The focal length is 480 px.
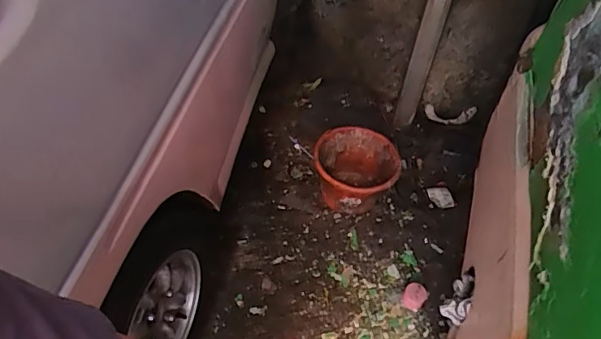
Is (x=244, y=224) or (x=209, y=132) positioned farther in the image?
(x=244, y=224)

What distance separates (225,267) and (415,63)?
3.005 feet

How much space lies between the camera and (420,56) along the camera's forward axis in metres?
1.59

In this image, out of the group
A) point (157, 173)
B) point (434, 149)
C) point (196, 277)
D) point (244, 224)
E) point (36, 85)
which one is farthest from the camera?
point (434, 149)

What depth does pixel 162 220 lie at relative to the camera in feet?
3.03

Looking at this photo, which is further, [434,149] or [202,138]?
[434,149]

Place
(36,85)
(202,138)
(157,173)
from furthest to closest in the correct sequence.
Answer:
(202,138) > (157,173) > (36,85)

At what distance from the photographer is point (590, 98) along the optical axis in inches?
23.39

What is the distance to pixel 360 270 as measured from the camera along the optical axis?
4.826 feet

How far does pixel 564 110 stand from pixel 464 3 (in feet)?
3.08

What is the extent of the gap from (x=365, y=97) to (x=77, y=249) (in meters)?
1.24

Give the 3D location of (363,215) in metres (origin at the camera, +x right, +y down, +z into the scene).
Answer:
(0.206, 0.153, 1.577)

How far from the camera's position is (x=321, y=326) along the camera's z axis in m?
1.35

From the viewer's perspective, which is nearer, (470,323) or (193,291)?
(470,323)

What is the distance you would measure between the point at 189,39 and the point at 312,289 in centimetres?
84.5

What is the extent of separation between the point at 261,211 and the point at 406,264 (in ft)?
1.58

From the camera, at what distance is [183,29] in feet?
2.89

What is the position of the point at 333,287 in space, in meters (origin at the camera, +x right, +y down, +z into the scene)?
(0.097, 0.353, 1.431)

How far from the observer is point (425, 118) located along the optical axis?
69.86 inches

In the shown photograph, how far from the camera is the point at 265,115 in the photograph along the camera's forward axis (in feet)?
5.68

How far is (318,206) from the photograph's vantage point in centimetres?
157.0

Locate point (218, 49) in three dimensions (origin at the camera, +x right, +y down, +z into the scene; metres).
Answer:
(-0.168, -0.246, 0.965)

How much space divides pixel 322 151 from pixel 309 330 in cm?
57.0
